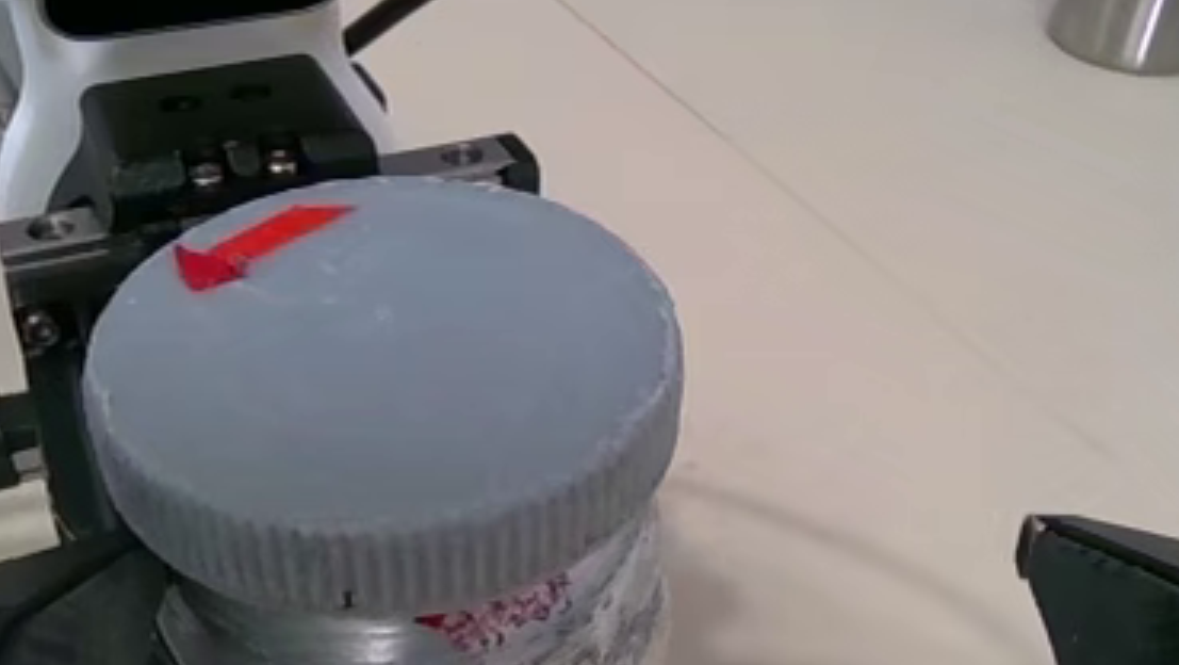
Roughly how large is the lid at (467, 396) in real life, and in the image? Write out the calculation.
True span ≈ 4.7 cm
Opposite edges: (87, 396), (678, 396)
Span in the image = 678 - 87 = 591 px
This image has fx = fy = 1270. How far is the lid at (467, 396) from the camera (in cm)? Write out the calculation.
Depth = focal length * true span / span in the image = 1270 * 4.7 / 591 = 10.1 cm
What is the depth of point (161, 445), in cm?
9.5
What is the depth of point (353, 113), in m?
0.18
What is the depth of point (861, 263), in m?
0.45
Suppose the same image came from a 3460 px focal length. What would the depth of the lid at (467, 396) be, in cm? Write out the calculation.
Depth = focal length * true span / span in the image = 3460 * 4.7 / 591 = 27.5 cm
